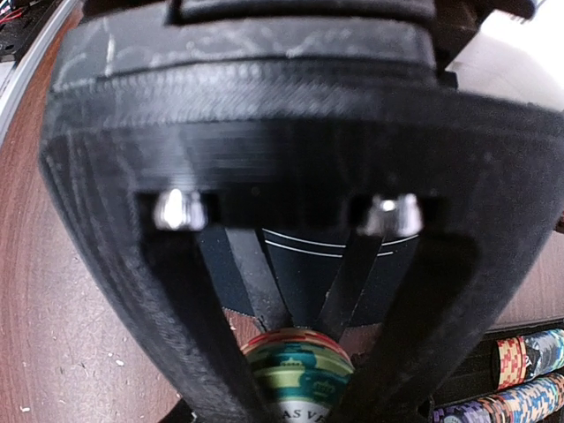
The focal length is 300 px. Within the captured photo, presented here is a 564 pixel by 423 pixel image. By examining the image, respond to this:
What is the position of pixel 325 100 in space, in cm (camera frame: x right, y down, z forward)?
(0.4, -1.1, 2.7)

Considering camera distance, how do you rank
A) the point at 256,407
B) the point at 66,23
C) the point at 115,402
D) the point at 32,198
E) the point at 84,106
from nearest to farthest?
1. the point at 84,106
2. the point at 256,407
3. the point at 115,402
4. the point at 32,198
5. the point at 66,23

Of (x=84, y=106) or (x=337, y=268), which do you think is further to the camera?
(x=337, y=268)

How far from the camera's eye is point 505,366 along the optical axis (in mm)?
152

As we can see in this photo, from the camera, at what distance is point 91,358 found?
0.14 m

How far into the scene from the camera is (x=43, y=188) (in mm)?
159

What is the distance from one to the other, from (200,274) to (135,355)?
0.472 feet

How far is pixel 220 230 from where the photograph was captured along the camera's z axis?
0.18 m

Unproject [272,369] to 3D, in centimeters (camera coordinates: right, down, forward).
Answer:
(-0.3, 4.4, 7.6)

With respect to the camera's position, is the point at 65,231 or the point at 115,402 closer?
the point at 115,402

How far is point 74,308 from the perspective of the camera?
0.14 meters

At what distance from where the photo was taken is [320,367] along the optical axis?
0.250 ft

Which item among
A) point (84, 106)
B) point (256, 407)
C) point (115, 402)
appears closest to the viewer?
point (84, 106)

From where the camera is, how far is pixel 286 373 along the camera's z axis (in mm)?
75

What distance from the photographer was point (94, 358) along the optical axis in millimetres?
137

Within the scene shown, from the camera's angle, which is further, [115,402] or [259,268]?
[115,402]

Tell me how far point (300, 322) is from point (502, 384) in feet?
0.53

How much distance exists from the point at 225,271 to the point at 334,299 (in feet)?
0.28

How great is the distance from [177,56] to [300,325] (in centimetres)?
16.5

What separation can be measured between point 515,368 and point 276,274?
0.631 feet

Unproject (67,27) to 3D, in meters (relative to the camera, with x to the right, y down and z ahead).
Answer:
(-0.211, -0.179, 0.203)

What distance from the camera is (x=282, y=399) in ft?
0.22

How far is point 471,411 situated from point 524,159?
202 mm
